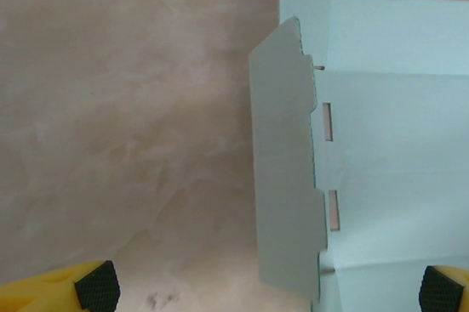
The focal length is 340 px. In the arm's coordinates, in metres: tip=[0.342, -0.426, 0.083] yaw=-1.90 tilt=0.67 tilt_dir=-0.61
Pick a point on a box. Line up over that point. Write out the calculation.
Box: pixel (397, 106)
Spot straight below the gripper: (238, 256)
Error right in the picture ~ 0.084 m
Error up in the picture ~ 0.078 m
Picture right, in the arm's axes = (cos(yaw), sin(yaw)) = (cos(-1.90), sin(-1.90)) = (-0.323, -0.946)
Picture up, in the arm's axes = (-sin(yaw), cos(yaw)) = (0.946, -0.323)
Move = error right * picture right + error up * picture up = 0.084 * (-0.323, -0.946) + 0.078 * (0.946, -0.323) = (0.047, -0.105) m
Goal = tip + move = (0.342, -0.426) + (0.047, -0.105) = (0.389, -0.531) m
Length of the move = sqrt(0.047**2 + (-0.105)**2) = 0.115 m
Lined up before moving (within 0.02 m)? 0.115 >= 0.02, so no
